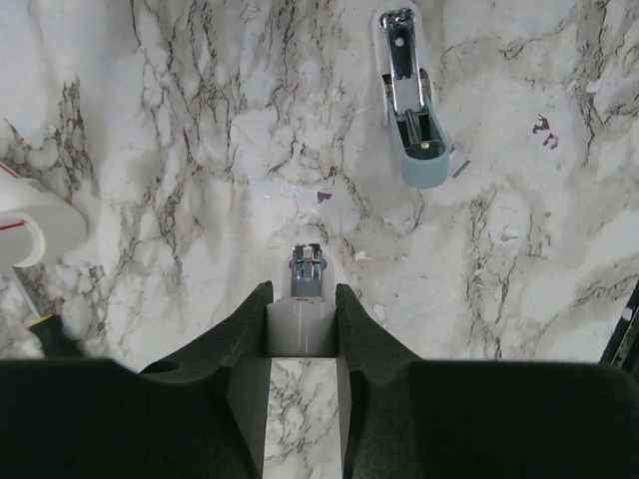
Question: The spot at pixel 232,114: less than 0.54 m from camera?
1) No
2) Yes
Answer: 2)

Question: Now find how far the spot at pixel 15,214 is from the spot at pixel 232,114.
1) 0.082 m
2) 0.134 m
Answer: 2)

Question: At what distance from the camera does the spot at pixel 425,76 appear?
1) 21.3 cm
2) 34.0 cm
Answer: 1)

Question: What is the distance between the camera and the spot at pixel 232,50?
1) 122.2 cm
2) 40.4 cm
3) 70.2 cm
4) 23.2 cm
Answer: 4)

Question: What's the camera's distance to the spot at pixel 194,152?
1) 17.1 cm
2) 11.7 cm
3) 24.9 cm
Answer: 3)

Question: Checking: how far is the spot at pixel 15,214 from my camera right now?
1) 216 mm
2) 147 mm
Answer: 1)

